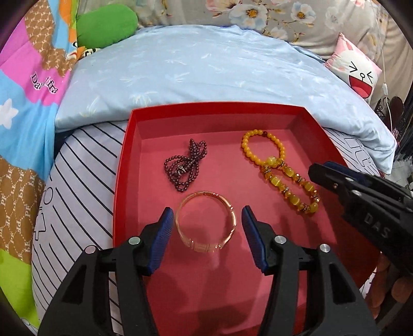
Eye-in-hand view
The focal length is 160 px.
Q: Is the red tray near (123,165) nearer the camera than the surface at (79,128) is?
A: Yes.
Q: Range to the light blue quilt near (206,67)? Answer in m. Number only.
A: 0.266
Q: Can you tell me which is farther away, the surface at (143,145) or the surface at (145,217)?
A: surface at (143,145)
Q: In this photo, does the surface at (172,84) lie less than 0.1 m from the point the shot was taken from?
A: No.
Q: Looking at this photo, is the surface at (119,230) farther from the camera than the surface at (236,211)?
A: No.
Q: what depth is the surface at (229,241) at
Answer in m. Number only.
A: 0.135
Q: How far is it from the light blue quilt near (206,67) over to the surface at (236,211)? Answer in m. Number only.
A: 0.266
